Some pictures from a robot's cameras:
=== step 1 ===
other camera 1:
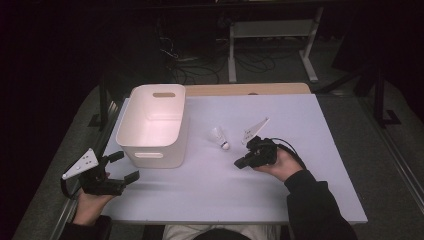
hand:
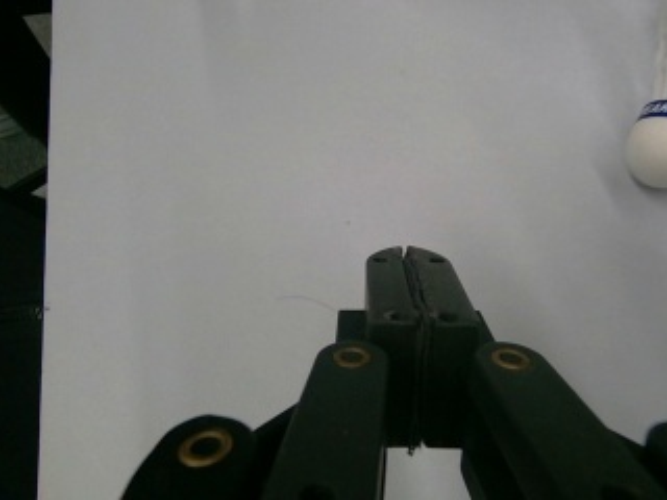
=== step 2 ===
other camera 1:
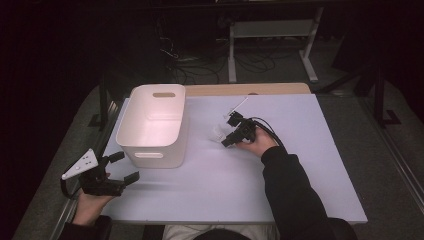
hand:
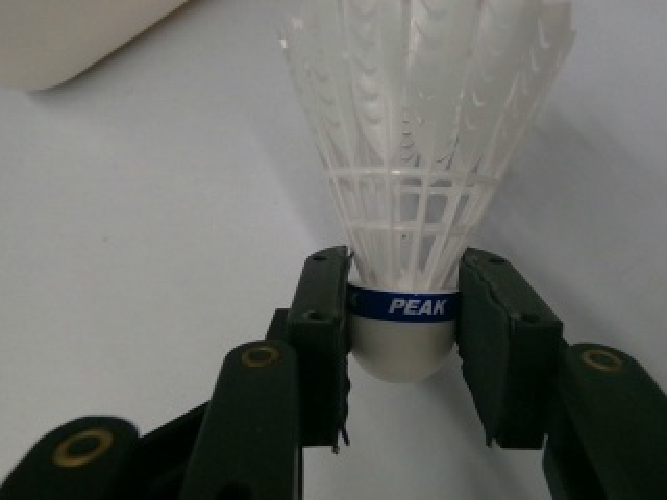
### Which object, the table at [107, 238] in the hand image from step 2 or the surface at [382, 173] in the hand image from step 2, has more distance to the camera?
The table at [107, 238] in the hand image from step 2 is more distant.

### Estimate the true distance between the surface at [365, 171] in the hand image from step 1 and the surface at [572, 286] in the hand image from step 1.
Straight line: 8.5 cm.

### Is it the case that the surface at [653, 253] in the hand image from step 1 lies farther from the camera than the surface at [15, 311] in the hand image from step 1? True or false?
False

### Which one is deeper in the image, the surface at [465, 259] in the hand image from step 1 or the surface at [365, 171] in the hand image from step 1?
It would be the surface at [365, 171] in the hand image from step 1.

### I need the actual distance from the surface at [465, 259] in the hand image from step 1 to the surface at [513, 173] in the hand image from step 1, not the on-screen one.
Roughly 3.8 cm.

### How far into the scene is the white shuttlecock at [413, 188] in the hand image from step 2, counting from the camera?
Its depth is about 7.6 cm.

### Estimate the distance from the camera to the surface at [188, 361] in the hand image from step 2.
About 14.2 cm from the camera.

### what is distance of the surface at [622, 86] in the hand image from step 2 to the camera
The surface at [622, 86] in the hand image from step 2 sits about 12.9 cm away.

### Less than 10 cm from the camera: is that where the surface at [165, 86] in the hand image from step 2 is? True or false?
False

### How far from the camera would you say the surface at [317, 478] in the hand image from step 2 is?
It's 12.3 cm away.

